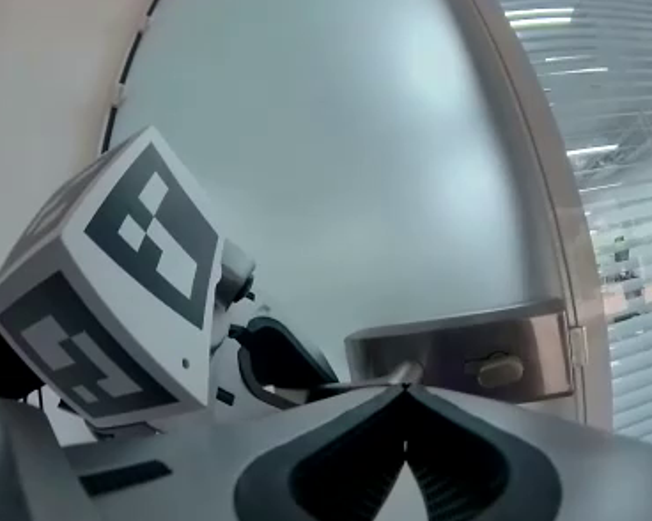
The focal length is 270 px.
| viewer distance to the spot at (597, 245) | 0.175 m |
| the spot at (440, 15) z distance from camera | 0.268 m |
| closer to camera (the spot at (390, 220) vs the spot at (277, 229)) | the spot at (390, 220) |
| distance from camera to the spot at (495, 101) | 0.228 m |
